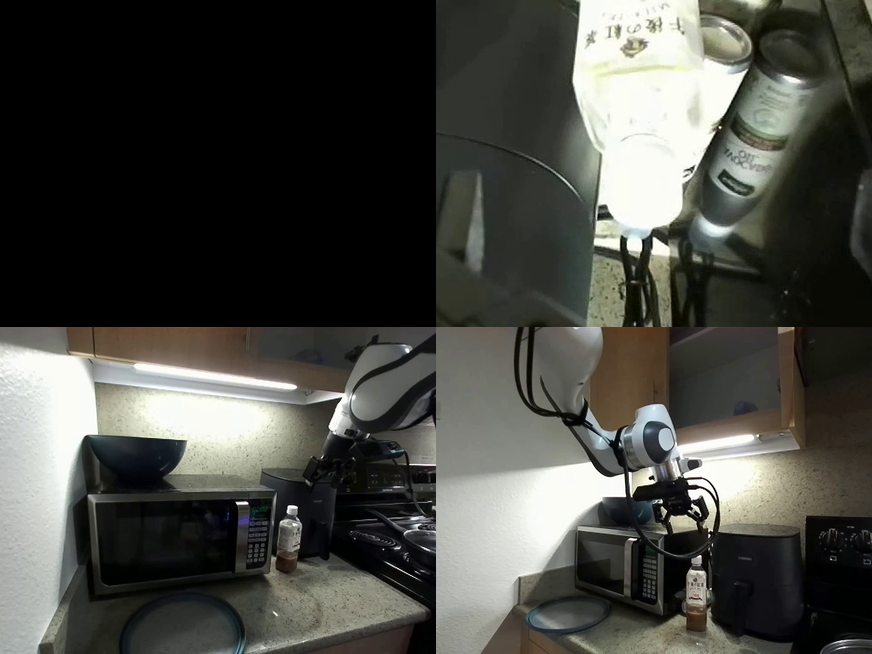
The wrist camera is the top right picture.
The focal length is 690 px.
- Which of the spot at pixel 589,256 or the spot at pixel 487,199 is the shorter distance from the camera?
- the spot at pixel 487,199
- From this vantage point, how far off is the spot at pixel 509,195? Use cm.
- around 33.3 centimetres
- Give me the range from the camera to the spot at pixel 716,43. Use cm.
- around 45.7 centimetres
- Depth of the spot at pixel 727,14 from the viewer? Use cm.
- around 47.9 centimetres
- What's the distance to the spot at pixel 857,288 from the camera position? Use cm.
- around 32.5 centimetres
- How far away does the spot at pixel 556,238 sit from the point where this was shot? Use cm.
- around 34.2 centimetres
